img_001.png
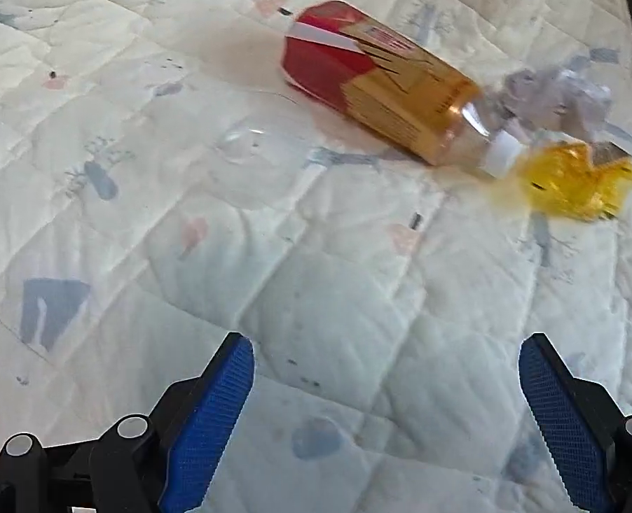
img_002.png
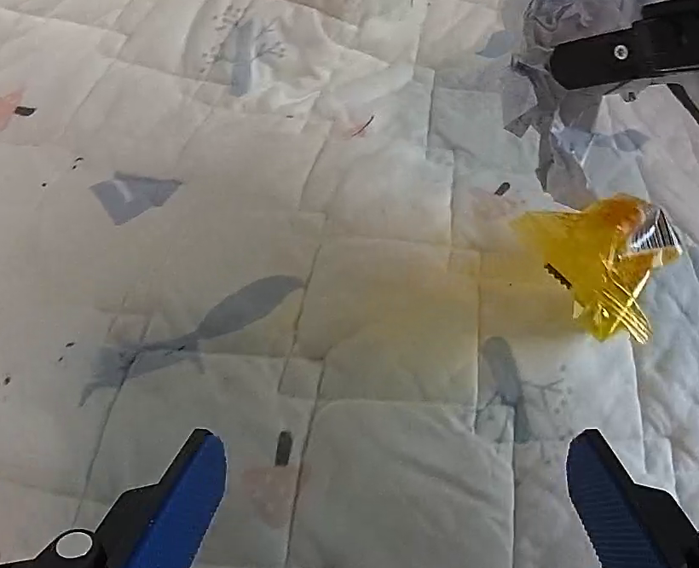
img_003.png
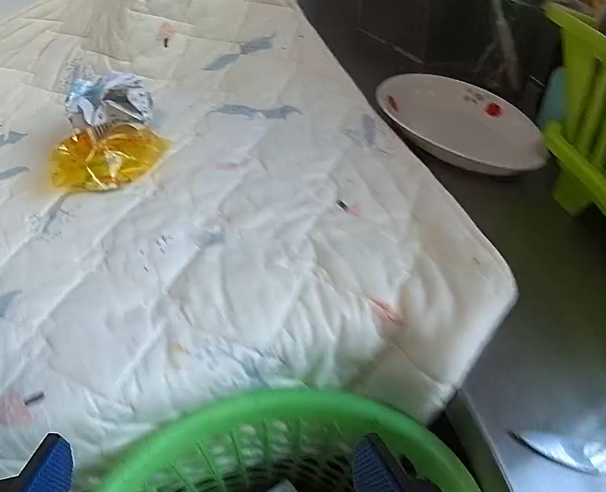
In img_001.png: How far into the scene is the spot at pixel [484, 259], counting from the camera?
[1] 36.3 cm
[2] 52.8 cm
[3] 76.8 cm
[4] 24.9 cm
4
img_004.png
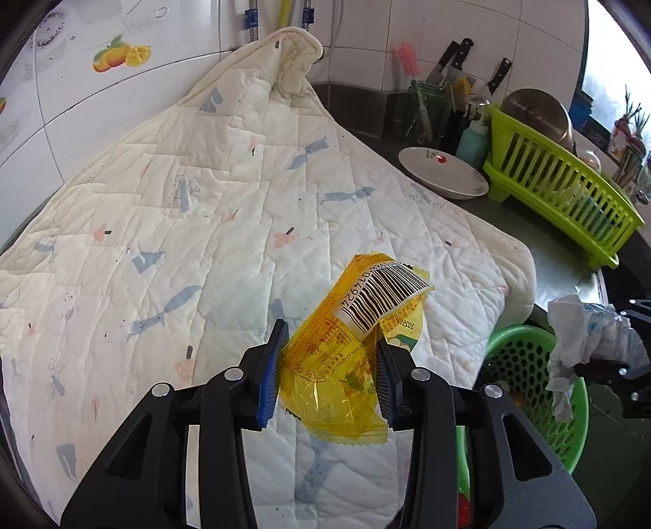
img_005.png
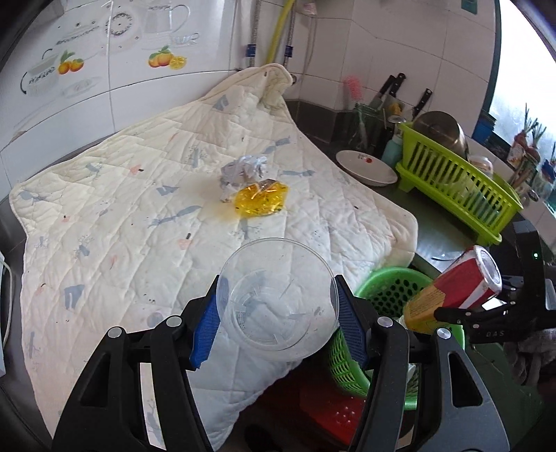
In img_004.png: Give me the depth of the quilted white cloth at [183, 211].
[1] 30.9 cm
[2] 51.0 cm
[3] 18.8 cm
1
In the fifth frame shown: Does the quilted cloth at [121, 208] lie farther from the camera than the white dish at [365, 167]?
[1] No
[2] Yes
1
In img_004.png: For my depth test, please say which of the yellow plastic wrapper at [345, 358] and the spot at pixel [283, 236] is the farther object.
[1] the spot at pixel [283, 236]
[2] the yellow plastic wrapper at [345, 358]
1
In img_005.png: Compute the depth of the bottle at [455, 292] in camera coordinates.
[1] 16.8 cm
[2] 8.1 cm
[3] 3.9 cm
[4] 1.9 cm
1
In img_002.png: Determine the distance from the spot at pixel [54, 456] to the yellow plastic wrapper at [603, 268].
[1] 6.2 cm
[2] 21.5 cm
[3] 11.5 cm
2
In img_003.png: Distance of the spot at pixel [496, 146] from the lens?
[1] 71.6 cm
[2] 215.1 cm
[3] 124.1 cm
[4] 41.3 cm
4
